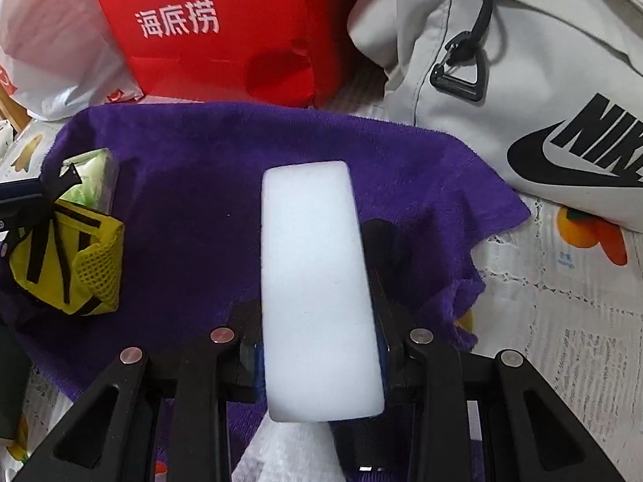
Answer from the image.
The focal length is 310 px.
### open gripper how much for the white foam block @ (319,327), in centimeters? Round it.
3 centimeters, roughly.

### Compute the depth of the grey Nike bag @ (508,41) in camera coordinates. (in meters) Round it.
0.12 meters or so.

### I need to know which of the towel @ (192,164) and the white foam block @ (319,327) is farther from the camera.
The farther one is the towel.

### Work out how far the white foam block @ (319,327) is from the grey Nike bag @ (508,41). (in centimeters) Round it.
They're about 16 centimeters apart.

